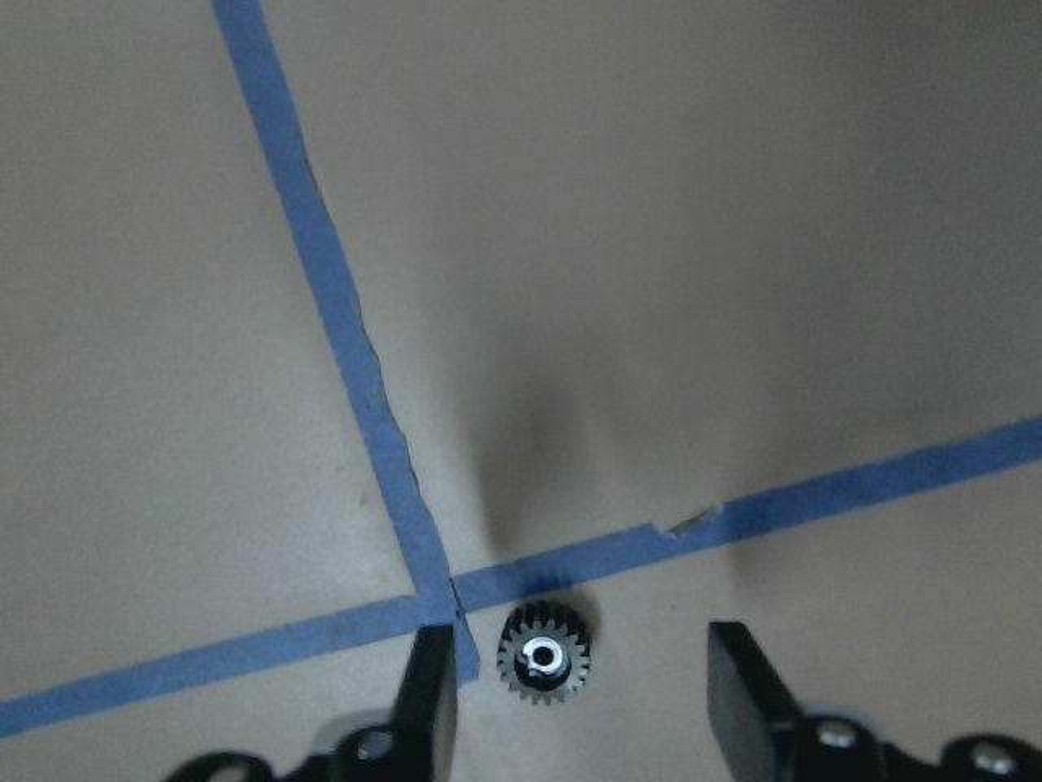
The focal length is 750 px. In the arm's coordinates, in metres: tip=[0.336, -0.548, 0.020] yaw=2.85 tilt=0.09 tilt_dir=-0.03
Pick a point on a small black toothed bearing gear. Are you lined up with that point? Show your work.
Small black toothed bearing gear: at (544, 642)
Going straight down, the gripper lands at: (582, 633)
Error right in the picture ≈ -0.009 m
Error up in the picture ≈ -0.002 m
Picture right, in the arm's axes = (cos(yaw), sin(yaw)) = (cos(2.85), sin(2.85)) = (-0.958, 0.287)
Picture up, in the arm's axes = (-sin(yaw), cos(yaw)) = (-0.287, -0.958)
Move = error right × picture right + error up × picture up = -0.009 × (-0.958, 0.287) + (-0.002) × (-0.287, -0.958) = (0.009, -0.001) m
New position = tip + move = (0.336, -0.548) + (0.009, -0.001) = (0.345, -0.549) m
Length of the move = √(0.009² + (-0.001)²) = 0.009 m
Lined up (within 0.02 m)? 0.009 < 0.02, so yes
